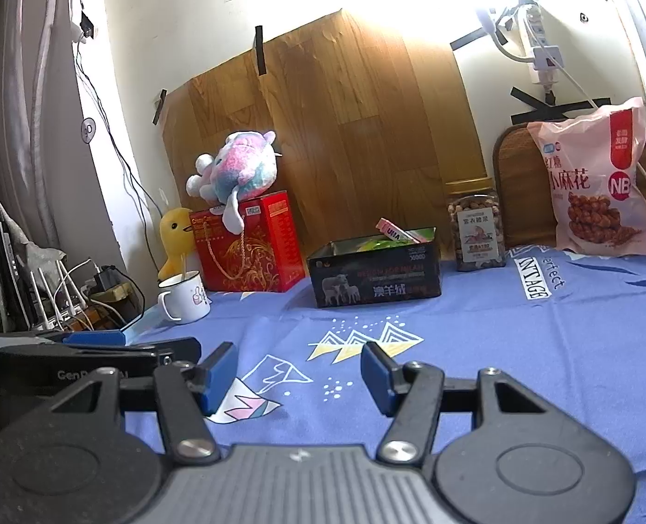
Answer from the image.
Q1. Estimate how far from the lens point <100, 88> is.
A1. 748 millimeters, roughly.

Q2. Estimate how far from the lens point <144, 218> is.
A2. 903 millimeters, roughly.

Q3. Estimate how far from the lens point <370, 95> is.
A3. 605 millimeters, roughly.

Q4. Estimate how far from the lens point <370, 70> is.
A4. 584 millimeters, roughly.

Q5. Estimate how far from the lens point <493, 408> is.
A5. 68 millimeters, roughly.

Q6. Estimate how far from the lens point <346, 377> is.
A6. 358 millimeters, roughly.

